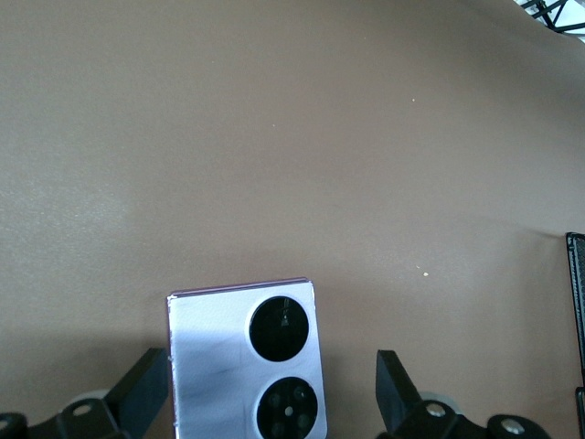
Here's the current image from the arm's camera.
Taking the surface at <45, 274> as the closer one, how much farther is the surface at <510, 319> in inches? approximately 4.7 in
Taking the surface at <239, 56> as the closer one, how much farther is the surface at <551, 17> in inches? approximately 6.4 in
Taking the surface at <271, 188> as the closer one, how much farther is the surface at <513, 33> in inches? approximately 5.2 in
